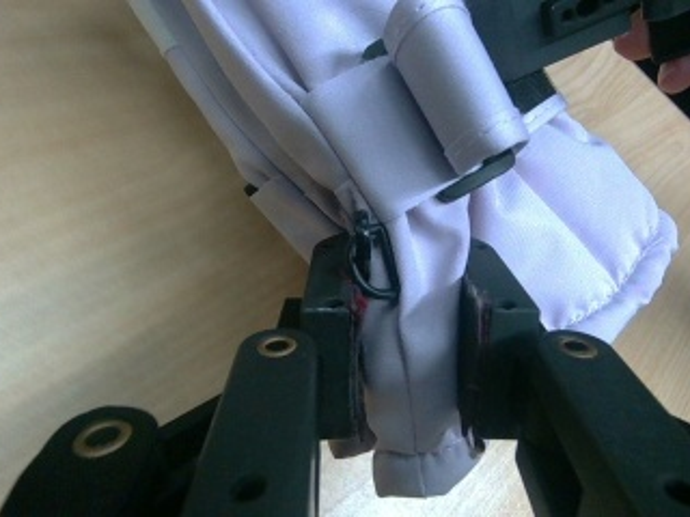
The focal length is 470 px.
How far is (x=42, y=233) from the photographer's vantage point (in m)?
0.153

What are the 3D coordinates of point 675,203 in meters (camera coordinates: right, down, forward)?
(0.222, -0.037, 0.306)

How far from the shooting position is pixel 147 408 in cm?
14.1

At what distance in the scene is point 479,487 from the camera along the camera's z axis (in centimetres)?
16.6

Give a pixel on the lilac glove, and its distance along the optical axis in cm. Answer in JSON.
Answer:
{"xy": [460, 162], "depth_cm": 8.0}

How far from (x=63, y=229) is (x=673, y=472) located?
6.70 inches

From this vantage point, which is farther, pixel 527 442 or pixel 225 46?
pixel 225 46

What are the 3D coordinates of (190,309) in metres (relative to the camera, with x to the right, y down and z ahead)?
(-0.052, 0.017, 0.159)

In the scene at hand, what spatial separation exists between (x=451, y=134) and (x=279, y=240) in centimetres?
11.5

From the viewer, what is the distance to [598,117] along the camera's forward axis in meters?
0.319

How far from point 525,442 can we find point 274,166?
97mm

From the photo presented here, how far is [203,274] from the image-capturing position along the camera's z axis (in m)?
0.167

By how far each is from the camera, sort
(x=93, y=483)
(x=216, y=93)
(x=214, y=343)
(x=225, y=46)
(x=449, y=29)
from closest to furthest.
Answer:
1. (x=93, y=483)
2. (x=449, y=29)
3. (x=225, y=46)
4. (x=216, y=93)
5. (x=214, y=343)

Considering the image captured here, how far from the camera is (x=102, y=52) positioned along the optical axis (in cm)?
19.4

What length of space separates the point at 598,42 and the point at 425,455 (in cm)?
11.2

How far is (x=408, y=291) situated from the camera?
0.087 meters

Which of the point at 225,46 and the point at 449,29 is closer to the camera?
the point at 449,29

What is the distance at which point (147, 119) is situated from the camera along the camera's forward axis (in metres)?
0.188
